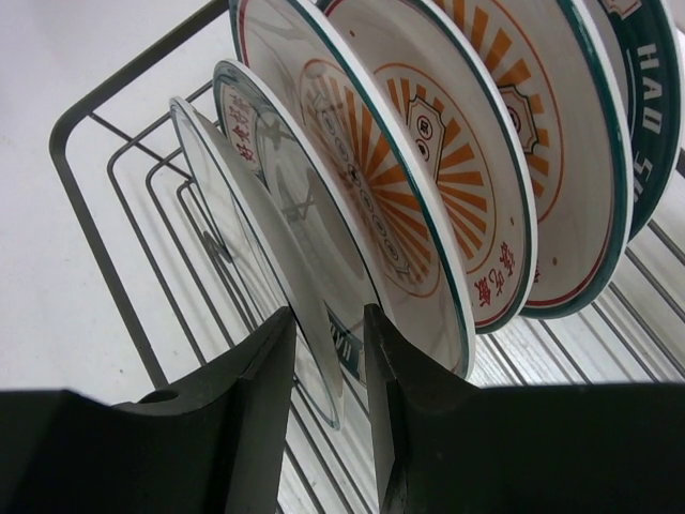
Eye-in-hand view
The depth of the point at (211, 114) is 35.2 cm.
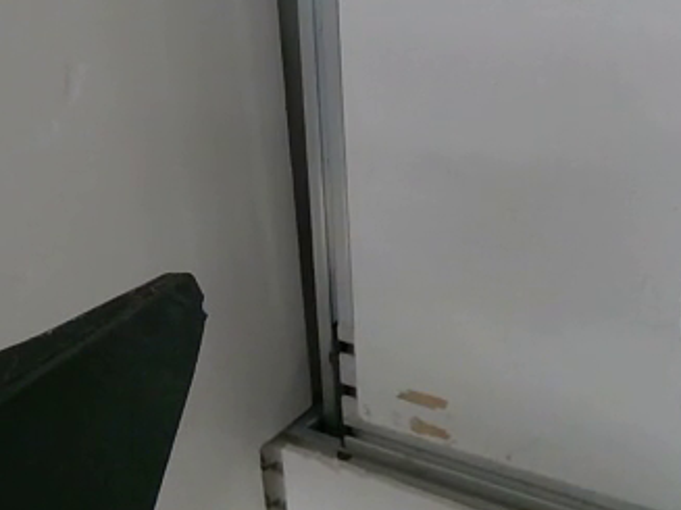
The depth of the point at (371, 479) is 50.5 cm.
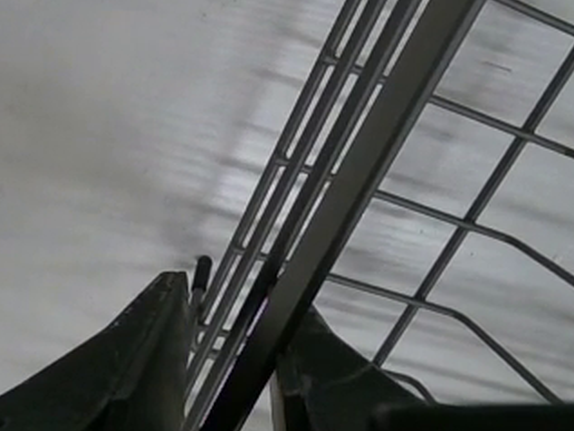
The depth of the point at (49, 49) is 18.7 cm.
